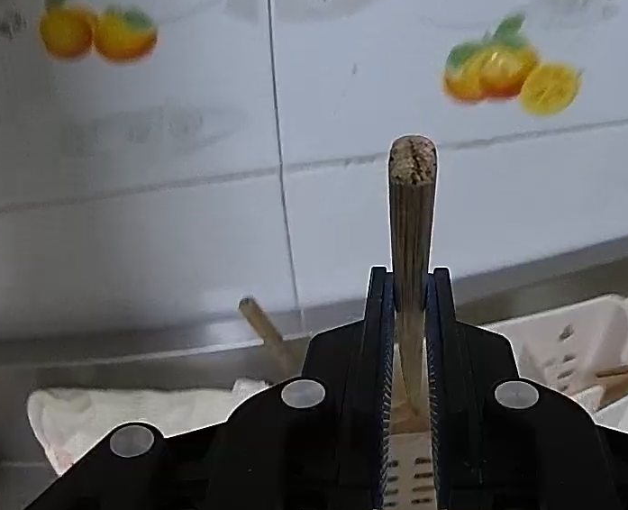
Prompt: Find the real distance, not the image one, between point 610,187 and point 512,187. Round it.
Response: 9 centimetres

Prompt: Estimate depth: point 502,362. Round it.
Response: 9 centimetres

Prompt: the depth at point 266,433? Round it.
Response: 8 centimetres

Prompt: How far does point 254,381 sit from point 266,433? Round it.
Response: 30 centimetres

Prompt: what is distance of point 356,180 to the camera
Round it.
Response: 34 centimetres

